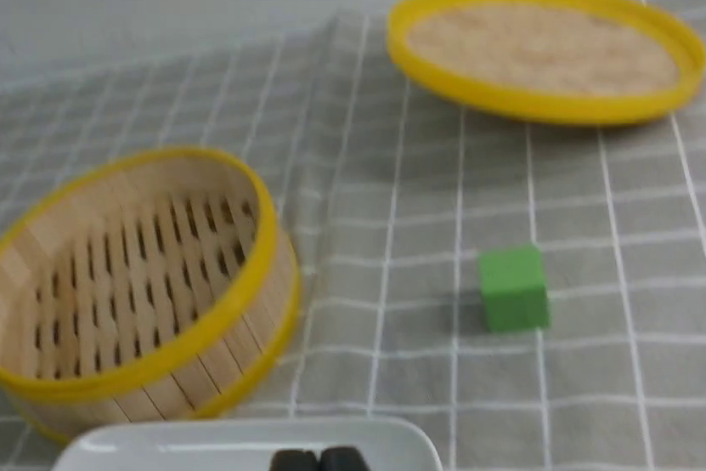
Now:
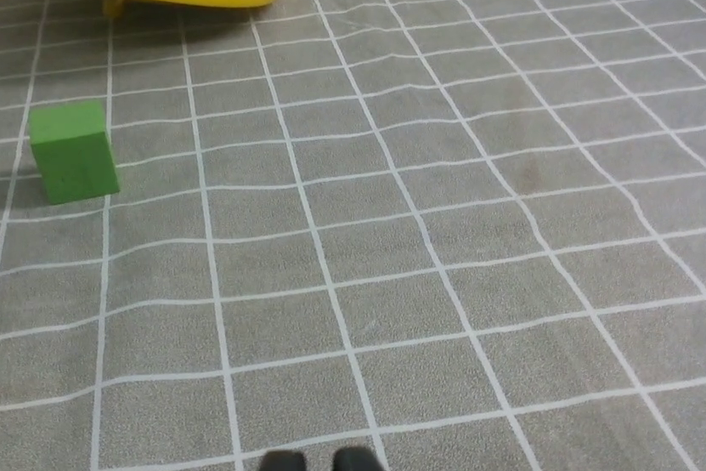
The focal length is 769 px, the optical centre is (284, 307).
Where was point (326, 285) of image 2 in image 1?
out of view
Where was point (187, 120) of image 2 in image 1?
[610, 245]
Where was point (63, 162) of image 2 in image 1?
[507, 309]
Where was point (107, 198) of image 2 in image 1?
[539, 333]
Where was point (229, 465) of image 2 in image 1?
out of view
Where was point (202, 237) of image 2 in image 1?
[634, 396]
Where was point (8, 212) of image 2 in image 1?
[456, 339]
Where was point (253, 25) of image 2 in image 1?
[673, 117]
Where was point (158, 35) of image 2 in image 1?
[575, 129]
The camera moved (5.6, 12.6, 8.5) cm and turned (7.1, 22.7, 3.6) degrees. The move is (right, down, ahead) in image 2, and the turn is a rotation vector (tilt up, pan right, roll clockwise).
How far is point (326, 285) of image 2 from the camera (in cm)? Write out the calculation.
Same point in image 1: out of view, so can't triangulate
Depth ≈ 33.1 cm
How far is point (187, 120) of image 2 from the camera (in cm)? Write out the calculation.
Same point in image 1: (610, 245)
Lens distortion: small
Corrected for the turn = (610, 245) rotated by (-7.1, -22.7, -3.6) degrees = (286, 333)
Disparity in y = 333 - 120 = 213 px
Pixels from centre = 333 - 307 = 26 px
Depth = (focal length * move down - pixels from centre * move ahead) / disparity = (769 * 12.6 - 26 * 8.5) / 213 = (9689.4 - 221) / 213 = 9468.4 / 213 = 44.5 cm
